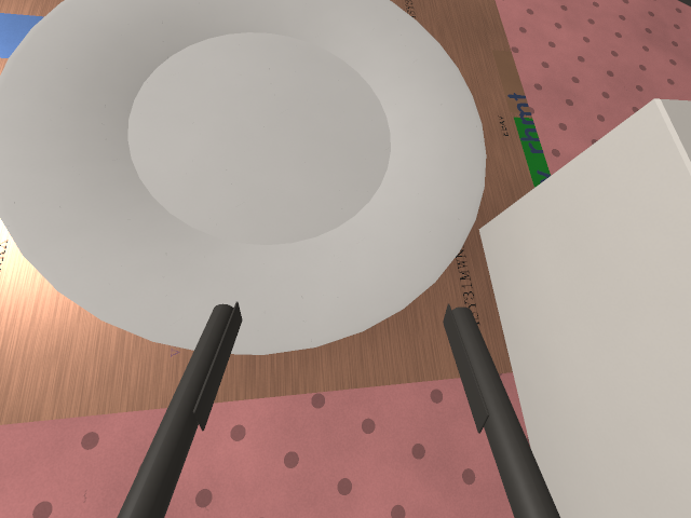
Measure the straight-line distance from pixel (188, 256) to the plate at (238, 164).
Approximately 2 inches.
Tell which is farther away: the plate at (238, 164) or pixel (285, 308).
The plate at (238, 164).
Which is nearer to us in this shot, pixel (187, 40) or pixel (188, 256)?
Pixel (188, 256).
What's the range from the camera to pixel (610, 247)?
Approximately 4 inches.
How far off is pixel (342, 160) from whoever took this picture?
Approximately 7 inches.
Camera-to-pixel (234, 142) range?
Approximately 7 inches.
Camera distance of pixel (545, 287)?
Approximately 5 inches.
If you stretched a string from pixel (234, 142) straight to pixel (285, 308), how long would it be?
Approximately 4 inches.
